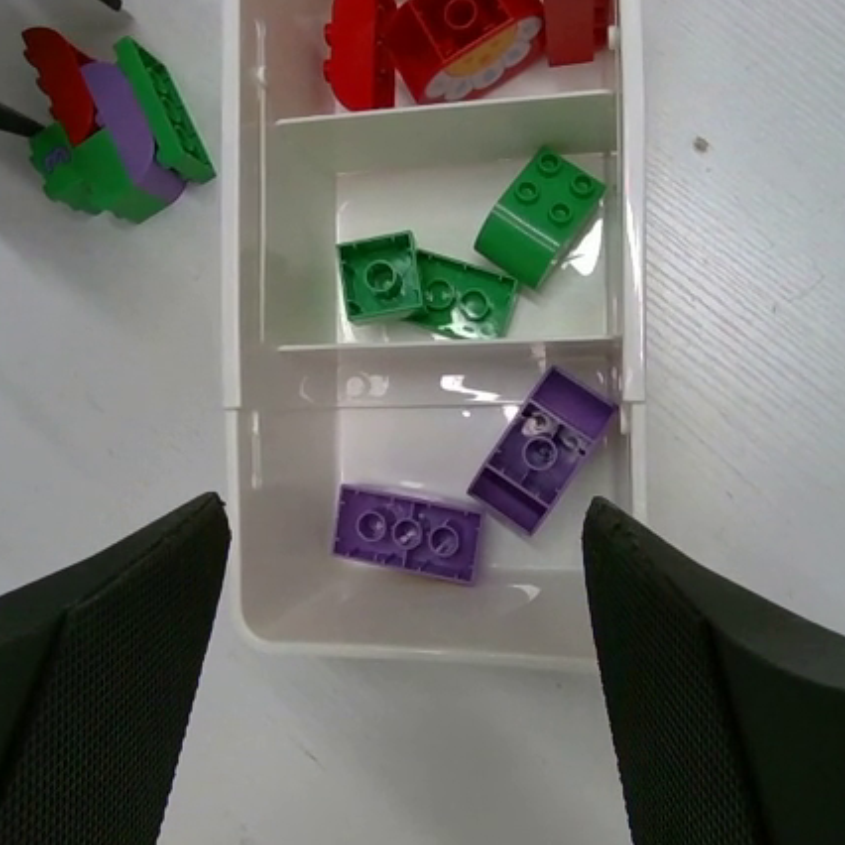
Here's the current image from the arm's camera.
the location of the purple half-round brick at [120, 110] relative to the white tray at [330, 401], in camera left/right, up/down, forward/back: 0.097 m to the left, 0.133 m up and 0.004 m forward
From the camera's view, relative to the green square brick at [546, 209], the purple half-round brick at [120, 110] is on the left.
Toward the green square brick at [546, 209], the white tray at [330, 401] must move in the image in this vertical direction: up.
